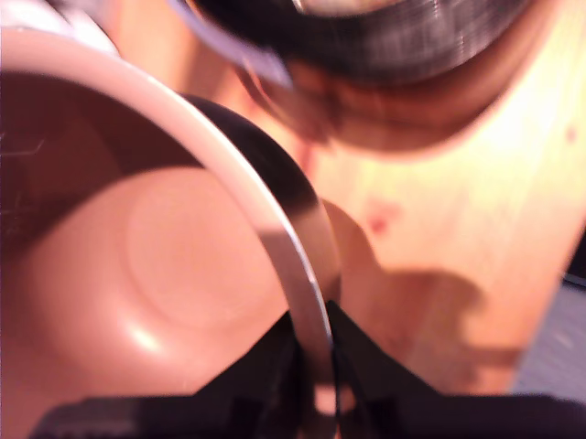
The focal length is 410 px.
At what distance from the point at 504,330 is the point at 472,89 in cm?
21.1

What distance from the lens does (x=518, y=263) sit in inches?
13.91

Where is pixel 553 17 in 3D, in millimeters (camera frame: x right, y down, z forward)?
(206, -161, 332)

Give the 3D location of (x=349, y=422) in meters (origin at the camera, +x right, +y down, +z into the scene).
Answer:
(0.012, 0.045, 0.091)

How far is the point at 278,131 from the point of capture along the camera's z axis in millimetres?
425

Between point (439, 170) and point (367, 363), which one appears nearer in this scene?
point (367, 363)

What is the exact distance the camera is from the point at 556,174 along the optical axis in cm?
34.0

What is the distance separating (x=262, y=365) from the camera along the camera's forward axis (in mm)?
91

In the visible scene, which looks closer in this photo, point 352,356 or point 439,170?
point 352,356

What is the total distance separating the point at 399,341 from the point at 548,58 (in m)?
0.275

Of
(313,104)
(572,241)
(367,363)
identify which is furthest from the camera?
(313,104)

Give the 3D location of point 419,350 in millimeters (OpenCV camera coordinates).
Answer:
(115, 124, 387)

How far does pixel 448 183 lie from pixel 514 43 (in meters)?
0.125

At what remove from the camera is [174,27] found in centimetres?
46.3

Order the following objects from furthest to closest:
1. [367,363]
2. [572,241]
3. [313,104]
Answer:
[313,104], [572,241], [367,363]

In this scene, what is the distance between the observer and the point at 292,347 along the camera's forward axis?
101 mm

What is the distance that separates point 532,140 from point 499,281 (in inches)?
4.79

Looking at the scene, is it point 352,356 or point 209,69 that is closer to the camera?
point 352,356

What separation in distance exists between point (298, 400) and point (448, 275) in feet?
0.974

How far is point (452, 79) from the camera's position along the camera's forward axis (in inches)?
14.30

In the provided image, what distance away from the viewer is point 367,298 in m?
0.404

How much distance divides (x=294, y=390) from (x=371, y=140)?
31.8cm

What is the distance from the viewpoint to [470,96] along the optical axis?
359 mm
